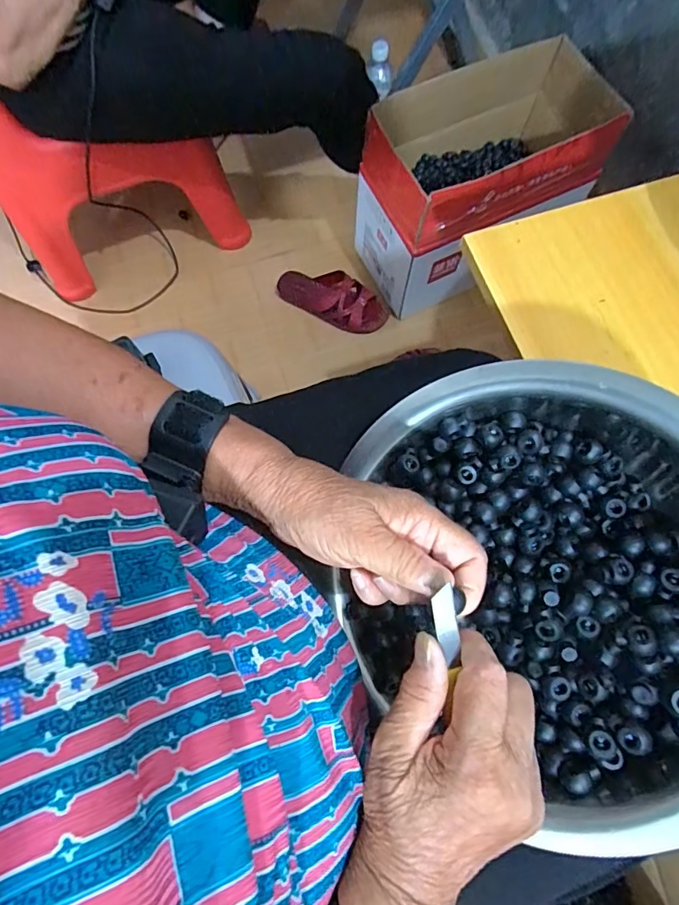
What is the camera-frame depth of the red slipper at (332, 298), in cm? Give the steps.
Edge pixels: (286, 272), (385, 324)
True span across the line of sight ≈ 22.7 cm
Apparent span = sqrt((385 - 286)^2 + (324 - 272)^2) = 112 px
Focal length ≈ 480 px
Distance = focal length * true span / apparent span = 480 * 22.7 / 112 = 97.3 cm
